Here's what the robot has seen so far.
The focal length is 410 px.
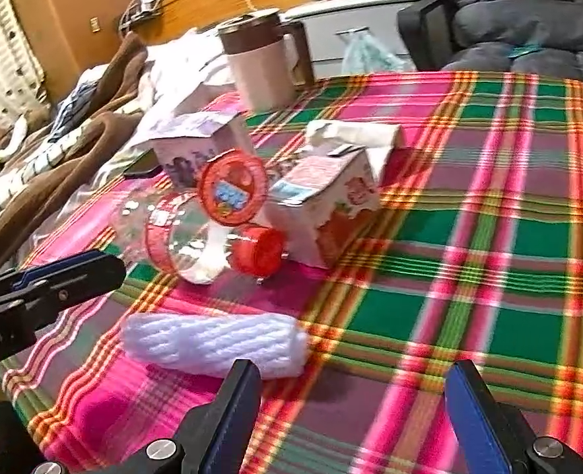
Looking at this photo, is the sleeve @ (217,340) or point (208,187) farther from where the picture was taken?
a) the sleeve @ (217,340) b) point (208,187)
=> b
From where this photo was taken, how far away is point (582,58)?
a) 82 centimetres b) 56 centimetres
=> b
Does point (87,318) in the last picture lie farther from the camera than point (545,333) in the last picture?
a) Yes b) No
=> a
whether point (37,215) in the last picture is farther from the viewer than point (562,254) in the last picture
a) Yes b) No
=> a
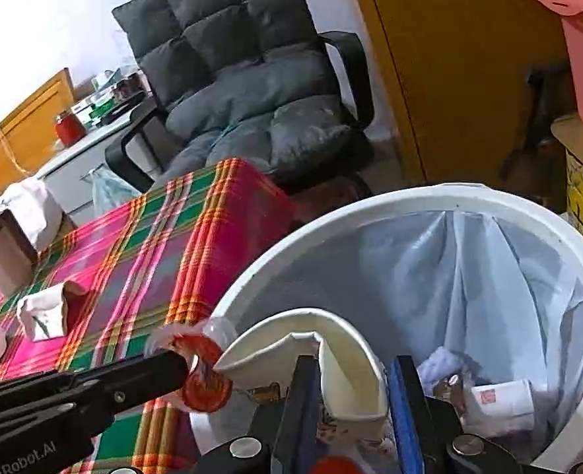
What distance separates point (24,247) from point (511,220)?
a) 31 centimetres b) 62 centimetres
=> b
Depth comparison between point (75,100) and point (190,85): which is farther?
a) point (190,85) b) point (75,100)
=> b
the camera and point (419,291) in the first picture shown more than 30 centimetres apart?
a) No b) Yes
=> a
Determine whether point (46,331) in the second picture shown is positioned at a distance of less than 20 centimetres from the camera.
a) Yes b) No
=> b
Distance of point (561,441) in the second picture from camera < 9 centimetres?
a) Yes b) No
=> b
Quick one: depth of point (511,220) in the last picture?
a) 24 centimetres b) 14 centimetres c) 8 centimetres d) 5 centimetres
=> a
